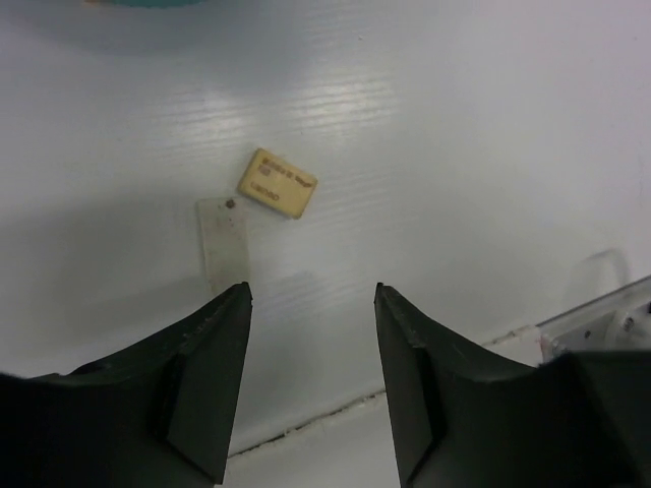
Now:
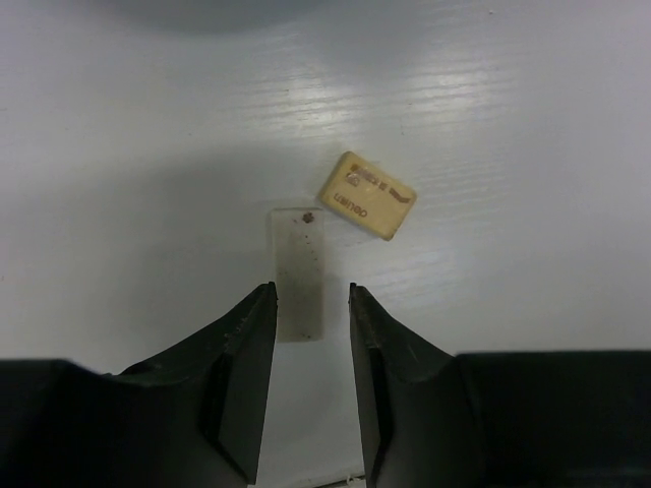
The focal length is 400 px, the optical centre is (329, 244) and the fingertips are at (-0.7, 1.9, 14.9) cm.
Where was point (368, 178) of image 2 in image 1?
[277, 169]
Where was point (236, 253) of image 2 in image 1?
[169, 240]
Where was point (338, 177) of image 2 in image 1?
[252, 169]
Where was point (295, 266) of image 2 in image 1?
[222, 246]
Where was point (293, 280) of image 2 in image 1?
[221, 258]
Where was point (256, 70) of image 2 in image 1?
[175, 84]
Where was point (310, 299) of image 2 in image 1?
[238, 273]
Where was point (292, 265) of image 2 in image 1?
[220, 245]
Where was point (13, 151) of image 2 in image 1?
out of view
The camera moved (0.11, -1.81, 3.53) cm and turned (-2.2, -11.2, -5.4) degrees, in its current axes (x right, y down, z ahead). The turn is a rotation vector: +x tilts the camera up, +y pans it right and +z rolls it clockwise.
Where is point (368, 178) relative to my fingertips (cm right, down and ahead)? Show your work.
In image 1: (277, 169)
Lens distortion: small
Corrected for the turn = (277, 169) rotated by (2.2, 11.2, 5.4) degrees = (363, 152)
Parallax in y = 152 - 178 = -26 px
Pixels from centre = 152 - 244 = -92 px
Depth = (focal length · move down - pixels from centre · move ahead) / parallax = (400 · (-1.81) - (-92) · 3.53) / (-26) = (-724 - (-324.76)) / (-26) = -399.24 / (-26) = 15.4 cm
Right of the camera = (x - centre x) · depth / focal length = (368 - 329) · 15.4 / 400 = 1.5 cm
Down from the camera = (y - centre y) · depth / focal length = (178 - 244) · 15.4 / 400 = -2.5 cm
From the fingertips = (right, down, depth) - fingertips = (1.5, -2.5, 15.4) - (-0.7, 1.9, 14.9) = (2.2, -4.4, 0.5) cm
Would closing now pinch that exact spot? no
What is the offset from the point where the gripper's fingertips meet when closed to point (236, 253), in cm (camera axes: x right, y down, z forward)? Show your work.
In image 1: (169, 240)
Lens distortion: small
Corrected for the turn = (169, 240) rotated by (2.2, 11.2, 5.4) degrees = (256, 215)
Parallax in y = 215 - 253 = -38 px
Pixels from centre = 215 - 244 = -29 px
Depth = (focal length · move down - pixels from centre · move ahead) / parallax = (400 · (-1.81) - (-29) · 3.53) / (-38) = (-724 - (-102.37)) / (-38) = -621.63 / (-38) = 16.4 cm
Right of the camera = (x - centre x) · depth / focal length = (236 - 329) · 16.4 / 400 = -3.8 cm
Down from the camera = (y - centre y) · depth / focal length = (253 - 244) · 16.4 / 400 = 0.4 cm
From the fingertips = (right, down, depth) - fingertips = (-3.8, 0.4, 16.4) - (-0.7, 1.9, 14.9) = (-3.1, -1.5, 1.5) cm
Would closing now pinch that exact spot? no
